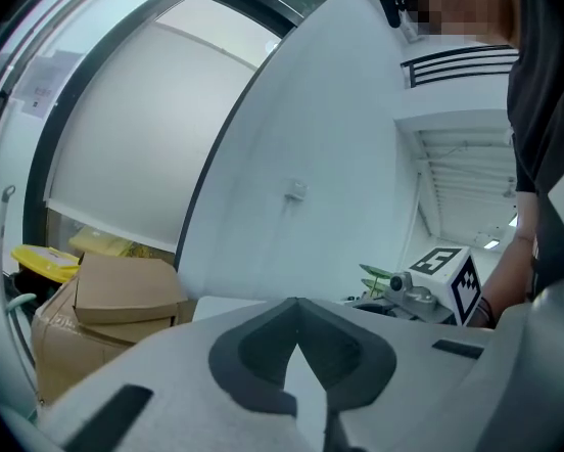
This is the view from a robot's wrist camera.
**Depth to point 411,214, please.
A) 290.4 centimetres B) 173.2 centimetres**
B

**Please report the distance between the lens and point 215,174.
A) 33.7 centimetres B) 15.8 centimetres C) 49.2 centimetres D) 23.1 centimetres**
C

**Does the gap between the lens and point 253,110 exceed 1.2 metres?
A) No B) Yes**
A

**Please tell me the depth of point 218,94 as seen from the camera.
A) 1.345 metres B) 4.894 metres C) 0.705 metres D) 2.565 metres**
C

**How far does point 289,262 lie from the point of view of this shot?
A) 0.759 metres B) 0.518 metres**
A

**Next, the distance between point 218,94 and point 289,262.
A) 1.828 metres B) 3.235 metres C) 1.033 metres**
C

